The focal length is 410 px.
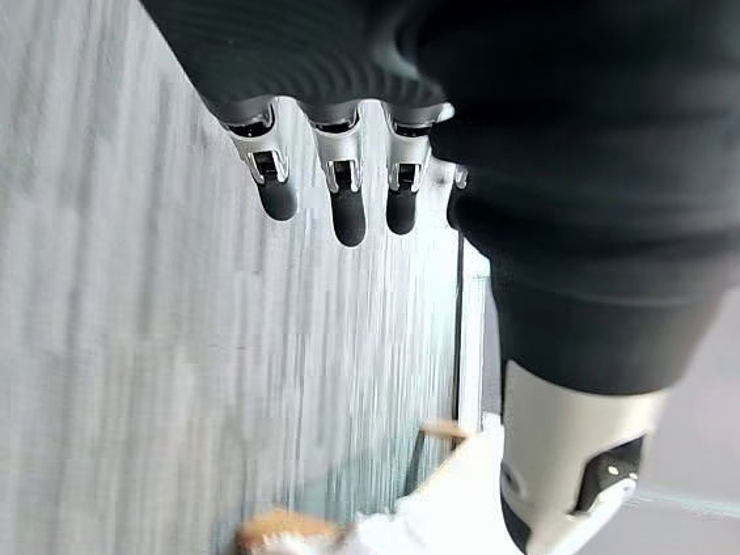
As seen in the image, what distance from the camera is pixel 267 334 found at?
97.3 centimetres

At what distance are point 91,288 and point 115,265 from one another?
0.175 feet

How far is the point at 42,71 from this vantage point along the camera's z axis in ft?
2.03

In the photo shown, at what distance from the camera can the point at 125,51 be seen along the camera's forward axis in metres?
0.72

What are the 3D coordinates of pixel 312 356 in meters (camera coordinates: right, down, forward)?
(-0.154, 0.214, 1.103)

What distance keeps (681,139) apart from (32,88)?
78.9 cm

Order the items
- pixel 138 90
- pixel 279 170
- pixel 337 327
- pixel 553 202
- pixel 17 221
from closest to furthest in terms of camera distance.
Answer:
pixel 553 202 < pixel 279 170 < pixel 17 221 < pixel 138 90 < pixel 337 327

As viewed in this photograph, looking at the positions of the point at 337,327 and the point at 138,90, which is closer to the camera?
the point at 138,90

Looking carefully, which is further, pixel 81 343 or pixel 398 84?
pixel 81 343

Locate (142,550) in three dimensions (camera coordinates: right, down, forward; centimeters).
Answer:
(-39.0, 47.0, 71.3)

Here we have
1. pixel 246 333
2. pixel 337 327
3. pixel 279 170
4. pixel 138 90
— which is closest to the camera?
pixel 279 170

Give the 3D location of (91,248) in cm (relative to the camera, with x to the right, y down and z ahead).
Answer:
(-42.6, -4.4, 66.3)

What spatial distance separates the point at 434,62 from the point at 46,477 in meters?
0.78

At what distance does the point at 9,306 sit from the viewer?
57.7 centimetres

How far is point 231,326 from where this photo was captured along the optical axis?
0.89m

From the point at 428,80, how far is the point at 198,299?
2.692 ft

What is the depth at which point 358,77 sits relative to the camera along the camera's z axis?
0.09 m

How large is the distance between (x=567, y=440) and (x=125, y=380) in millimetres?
771

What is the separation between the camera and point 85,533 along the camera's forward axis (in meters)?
0.64

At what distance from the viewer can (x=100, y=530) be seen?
0.66 meters

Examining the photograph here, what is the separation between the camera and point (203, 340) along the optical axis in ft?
2.71

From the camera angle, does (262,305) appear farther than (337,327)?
No

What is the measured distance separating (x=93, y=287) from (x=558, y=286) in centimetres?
75.0
